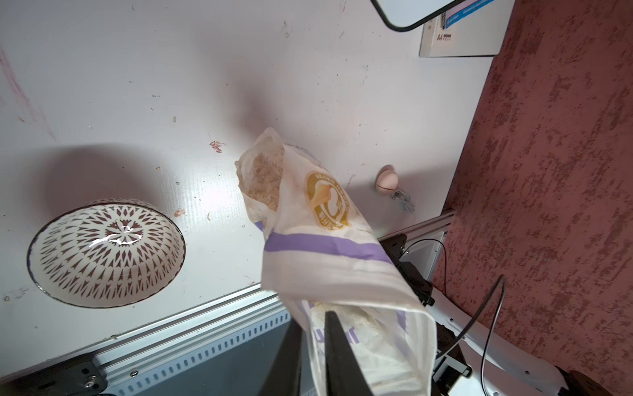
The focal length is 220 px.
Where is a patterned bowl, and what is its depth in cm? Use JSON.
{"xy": [106, 254], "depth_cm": 24.5}
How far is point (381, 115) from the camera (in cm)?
38.5
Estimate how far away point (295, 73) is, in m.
0.286
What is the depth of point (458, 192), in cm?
65.9
